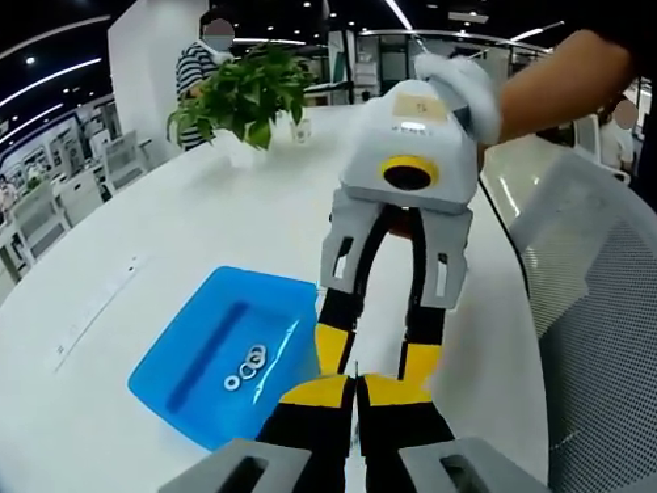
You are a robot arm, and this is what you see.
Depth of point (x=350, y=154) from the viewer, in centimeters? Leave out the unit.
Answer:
12.5
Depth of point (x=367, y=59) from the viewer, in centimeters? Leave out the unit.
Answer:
520.1
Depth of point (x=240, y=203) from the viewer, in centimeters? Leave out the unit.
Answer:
54.4
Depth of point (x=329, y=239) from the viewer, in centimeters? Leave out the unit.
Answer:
17.6
